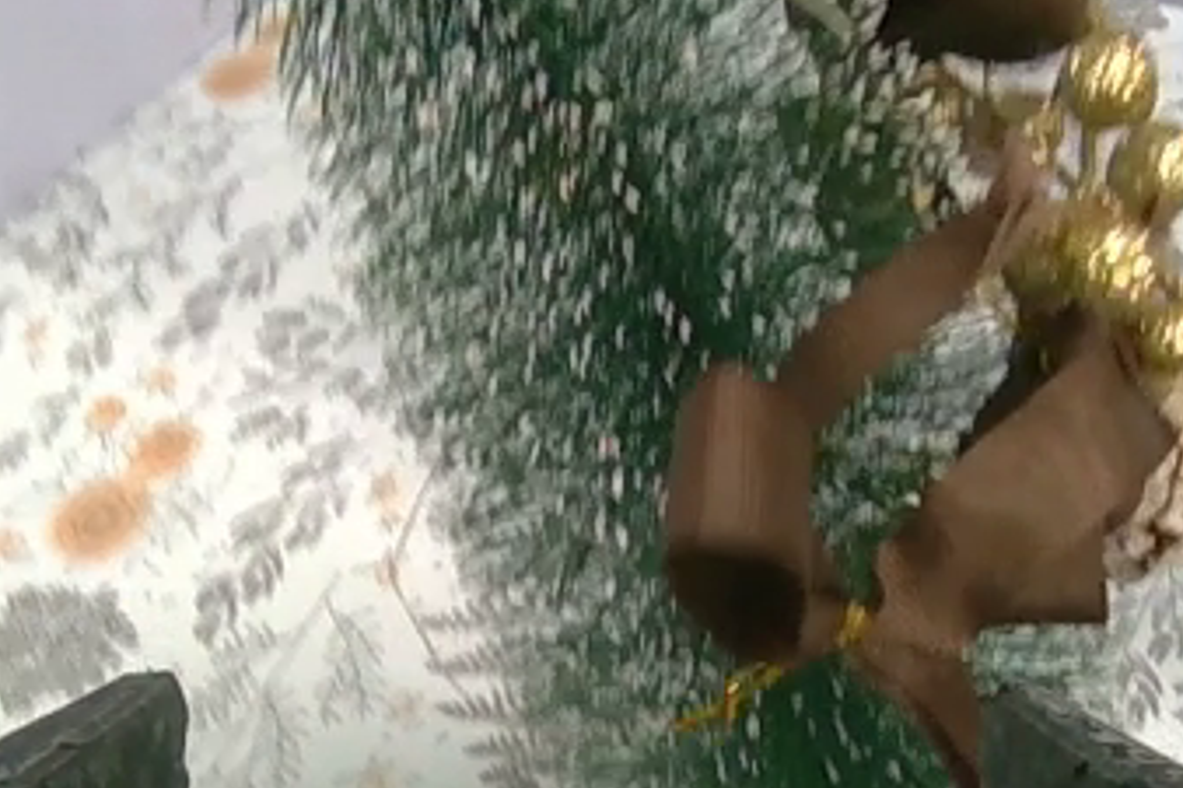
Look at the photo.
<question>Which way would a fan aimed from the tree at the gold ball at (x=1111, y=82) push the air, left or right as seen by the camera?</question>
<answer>right</answer>
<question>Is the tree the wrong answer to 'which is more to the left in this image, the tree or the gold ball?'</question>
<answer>no</answer>
